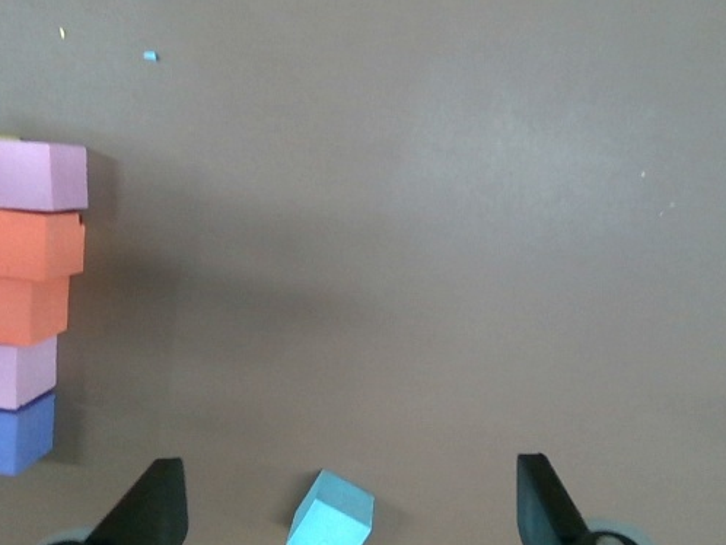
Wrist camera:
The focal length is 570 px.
Q: Next, the distance between the point at [169, 287] and the point at [136, 252]. In cm, please. No need to be exact. Spell it out.
A: Five centimetres
Q: Which is farther away in this picture, the point at [554, 493] or the point at [123, 162]?
A: The point at [123, 162]
Q: Could you estimate how far the point at [142, 519] is from the camera? In cm, please. No need to be exact. Spell it out.
A: Thirteen centimetres
Q: depth of the point at [229, 178]
In cm, please. No need to be exact. Spell it out.
A: Fifty-five centimetres
Q: I'd like the distance from the camera to the point at [423, 502]. In cm, please. No need to be exact. Spell it out.
A: Fifty-nine centimetres
